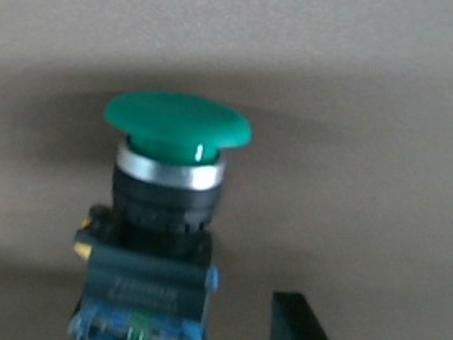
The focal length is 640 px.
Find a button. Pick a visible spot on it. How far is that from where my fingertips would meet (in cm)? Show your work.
Where the fingertips would meet: pixel (91, 308), depth: about 16.4 cm
Button: pixel (154, 231), depth: about 16.1 cm
Ahead = object depth - fingertip depth = 16.1 - 16.4 = -0.3 cm
Right of the fingertips: about 1.6 cm
Down from the fingertips: about -2.1 cm
Straight-line distance = sqrt(ahead^2 + right^2 + down^2) = sqrt((-0.3)^2 + 1.6^2 + (-2.1)^2) = 2.7 cm
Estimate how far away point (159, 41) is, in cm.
18.3
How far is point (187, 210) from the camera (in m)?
0.160
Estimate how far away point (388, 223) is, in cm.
18.0
